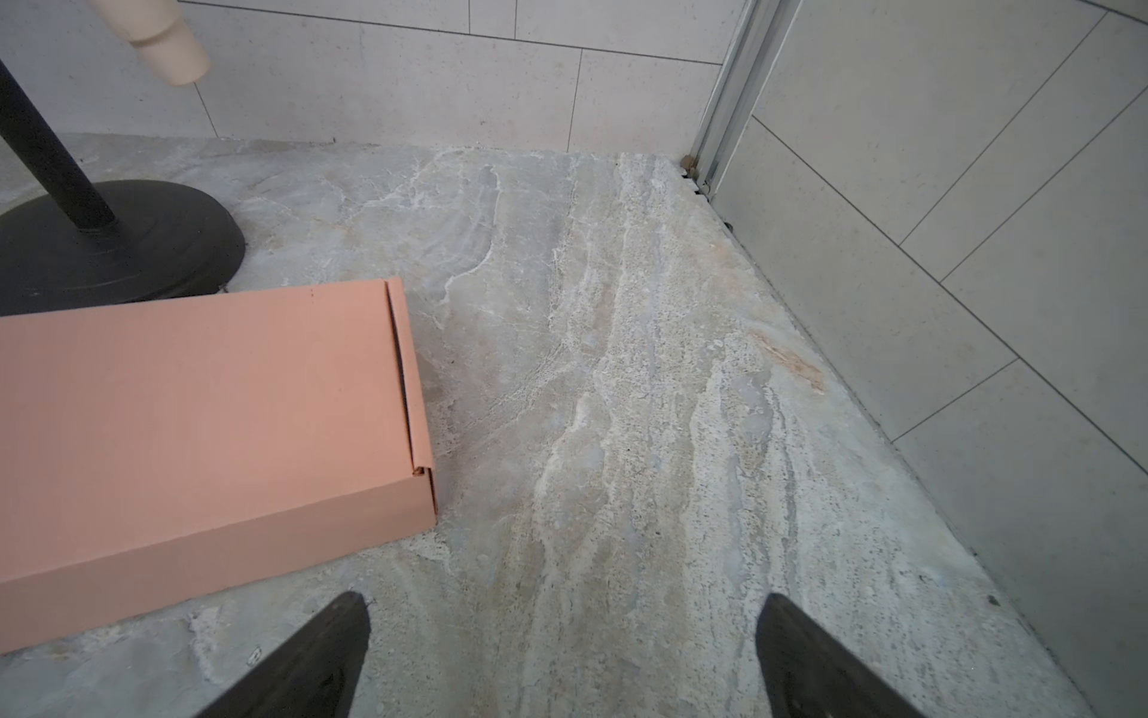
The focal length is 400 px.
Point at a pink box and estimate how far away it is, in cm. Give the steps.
Location: (186, 422)
Edge pixels: (190, 298), (221, 589)
Apparent span = √((221 − 190)² + (589 − 298)²) = 293 px
Actual span ≈ 11.1 cm
Depth = focal length × actual span / apparent span = 400 × 11.1 / 293 = 15.2 cm
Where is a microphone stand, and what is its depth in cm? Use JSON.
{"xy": [112, 243], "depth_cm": 21.4}
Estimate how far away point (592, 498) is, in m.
0.192
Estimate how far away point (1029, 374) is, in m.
0.229
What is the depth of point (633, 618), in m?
0.165
